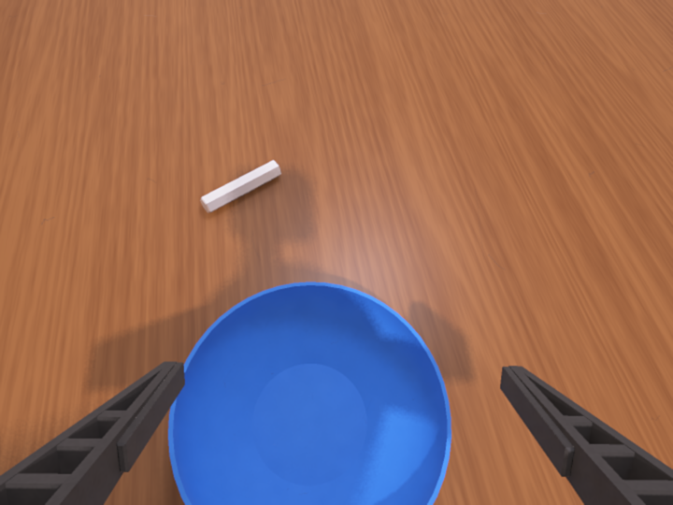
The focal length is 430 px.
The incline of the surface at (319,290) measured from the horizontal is 83°.
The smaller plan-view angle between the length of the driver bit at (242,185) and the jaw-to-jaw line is 40°.
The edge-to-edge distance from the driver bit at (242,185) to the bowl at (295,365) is 0.065 metres.
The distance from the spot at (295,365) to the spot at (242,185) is 0.095 metres.
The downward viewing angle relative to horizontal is 59°.
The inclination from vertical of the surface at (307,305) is 33°.
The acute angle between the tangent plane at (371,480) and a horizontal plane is 30°.
